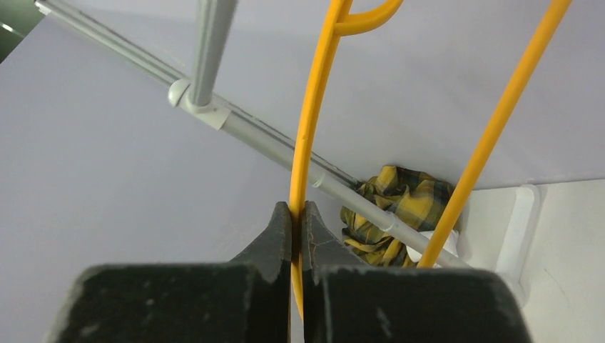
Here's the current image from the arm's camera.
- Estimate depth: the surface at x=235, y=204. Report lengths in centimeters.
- Somewhere near 75.2 cm.
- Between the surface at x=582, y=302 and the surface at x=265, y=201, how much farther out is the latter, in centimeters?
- About 38.4 cm further away.
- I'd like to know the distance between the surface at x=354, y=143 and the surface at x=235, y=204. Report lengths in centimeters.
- About 32.0 cm, straight-line.
